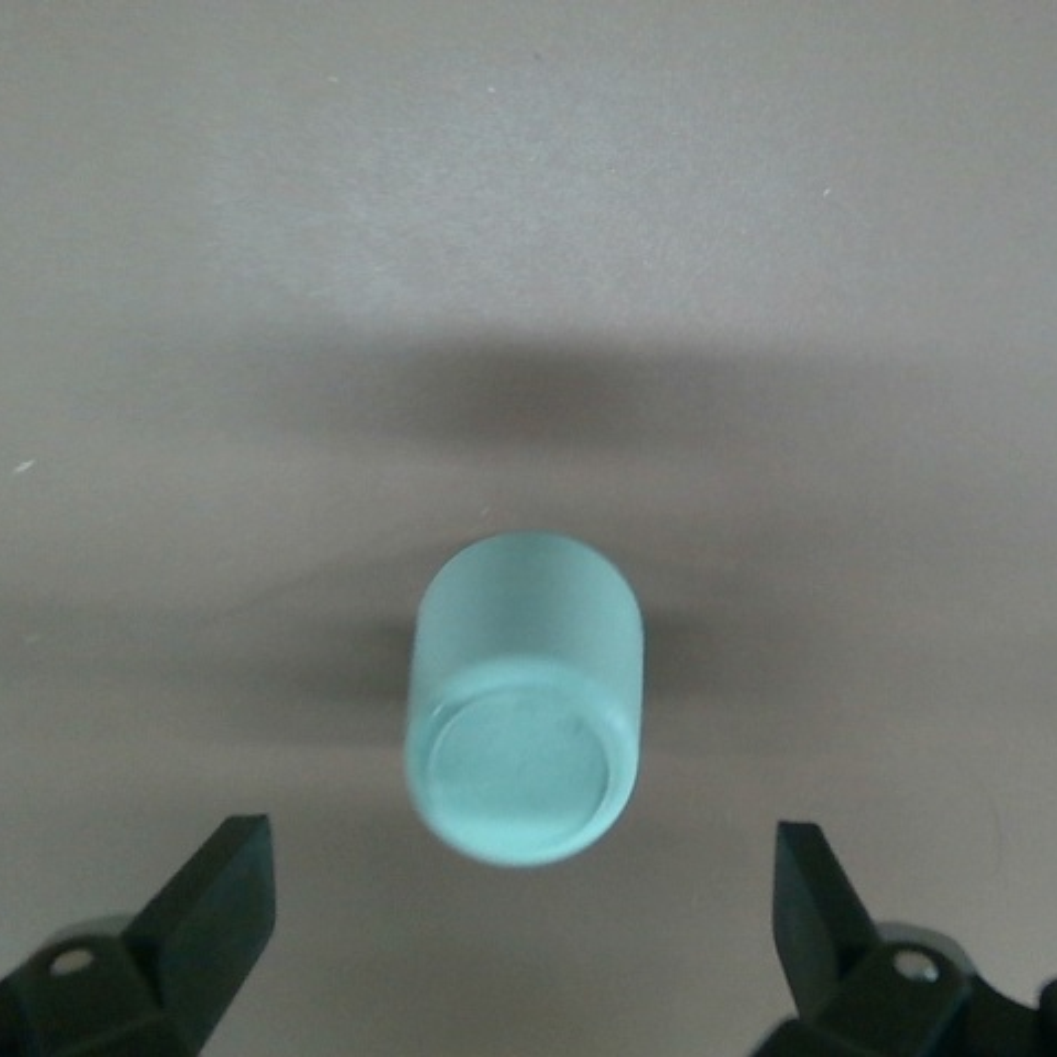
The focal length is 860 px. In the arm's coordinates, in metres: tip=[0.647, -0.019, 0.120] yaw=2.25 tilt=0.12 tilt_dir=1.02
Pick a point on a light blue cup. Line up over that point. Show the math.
Light blue cup: pixel (527, 650)
Going straight down, the gripper lands at: (535, 739)
Error right in the picture ≈ -0.001 m
Error up in the picture ≈ 0.020 m
Picture right, in the arm's axes = (cos(yaw), sin(yaw)) = (cos(2.25), sin(2.25)) = (-0.628, 0.778)
Picture up, in the arm's axes = (-sin(yaw), cos(yaw)) = (-0.778, -0.628)
Move = error right × picture right + error up × picture up = -0.001 × (-0.628, 0.778) + 0.020 × (-0.778, -0.628) = (-0.015, -0.013) m
Goal = tip + move = (0.647, -0.019) + (-0.015, -0.013) = (0.632, -0.032) m
Distance to move = √((-0.015)² + (-0.013)²) = 0.01985 m
Lined up before the move (within 0.02 m)? 0.01985 < 0.02, so yes
